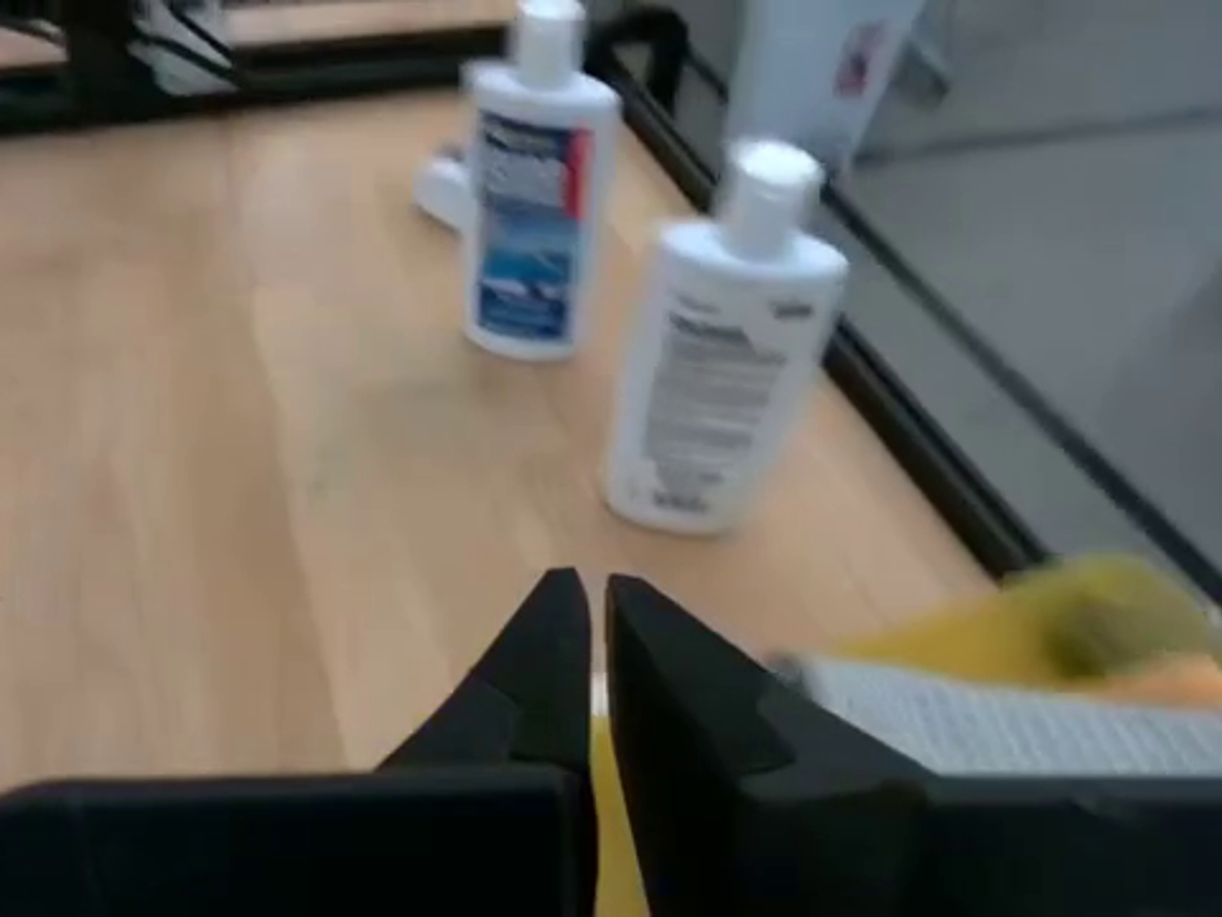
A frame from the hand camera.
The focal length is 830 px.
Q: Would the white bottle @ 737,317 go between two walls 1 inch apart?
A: no
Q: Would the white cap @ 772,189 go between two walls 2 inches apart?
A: yes
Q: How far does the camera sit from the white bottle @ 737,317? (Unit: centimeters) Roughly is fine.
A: around 29 centimeters
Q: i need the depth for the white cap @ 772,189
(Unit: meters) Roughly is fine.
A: around 0.26 meters
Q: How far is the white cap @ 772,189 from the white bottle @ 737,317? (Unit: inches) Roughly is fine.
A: around 2 inches
